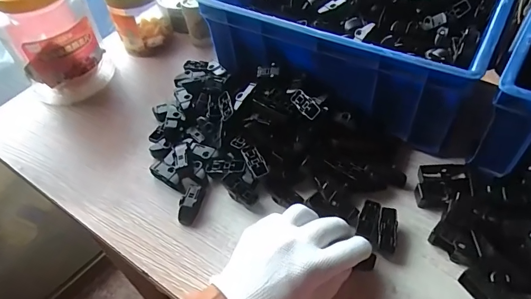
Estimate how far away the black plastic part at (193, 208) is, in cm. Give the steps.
Endpoints: (197, 185), (182, 225)
True span: about 4.8 cm
Span in the image = sqrt((197 - 182)^2 + (225 - 185)^2) = 43 px
Focal length: about 390 px
Depth = focal length * true span / span in the image = 390 * 4.8 / 43 = 43.5 cm
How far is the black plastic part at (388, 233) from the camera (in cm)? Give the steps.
Endpoints: (390, 207), (386, 254)
True span: about 4.8 cm
Span in the image = sqrt((390 - 386)^2 + (254 - 207)^2) = 47 px
Depth = focal length * true span / span in the image = 390 * 4.8 / 47 = 39.8 cm
